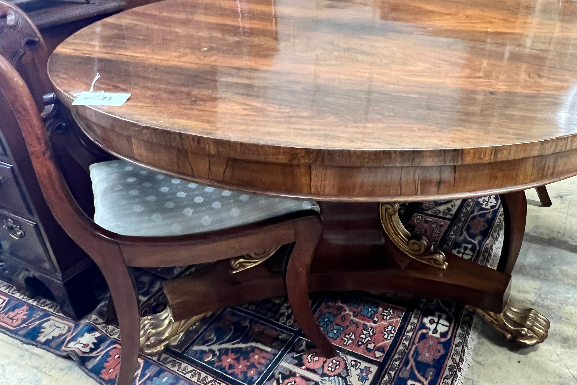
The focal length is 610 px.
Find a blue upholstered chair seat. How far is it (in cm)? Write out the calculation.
Pixel: (175, 204)
Endpoints: (93, 195), (318, 210)
Apparent size = √((318 − 93)² + (210 − 195)²) = 225 px
Physical size ≈ 47.6 cm
Distance from the camera = focal length × physical size ÷ apparent size = 610 × 47.6 ÷ 225 = 129.0 cm
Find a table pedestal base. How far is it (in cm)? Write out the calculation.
Pixel: (375, 272)
Endpoints: (164, 286), (508, 272)
Apparent size = √((508 − 164)² + (286 − 272)²) = 344 px
Physical size ≈ 88.2 cm
Distance from the camera = focal length × physical size ÷ apparent size = 610 × 88.2 ÷ 344 = 156.4 cm
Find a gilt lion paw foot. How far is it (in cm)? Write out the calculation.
Pixel: (518, 324)
Endpoints: (474, 309), (548, 333)
Apparent size = √((548 − 474)² + (333 − 309)²) = 78 px
Physical size ≈ 19.2 cm
Distance from the camera = focal length × physical size ÷ apparent size = 610 × 19.2 ÷ 78 = 150.2 cm
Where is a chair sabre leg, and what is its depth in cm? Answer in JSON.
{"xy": [125, 324], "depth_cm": 128.2}
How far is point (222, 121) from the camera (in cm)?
96.0
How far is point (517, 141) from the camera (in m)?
0.908
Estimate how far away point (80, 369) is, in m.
1.471
